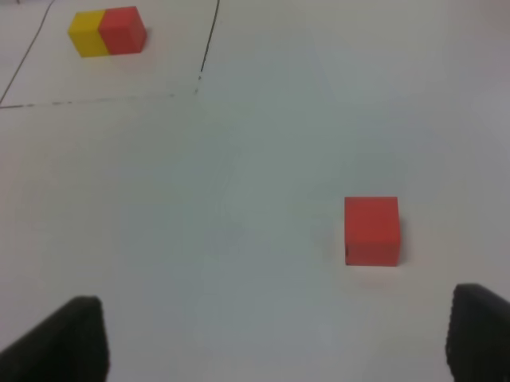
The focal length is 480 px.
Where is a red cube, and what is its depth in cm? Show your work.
Pixel: (372, 229)
Edges: (372, 196), (372, 266)
Size in pixels = 266 - 196 = 70 px
Real size ≈ 5.3 cm
Depth = focal length × real size / size in pixels = 480 × 5.3 / 70 = 36.3 cm
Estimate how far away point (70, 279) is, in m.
0.400
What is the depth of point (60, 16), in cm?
66.1
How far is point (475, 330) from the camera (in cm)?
10.6
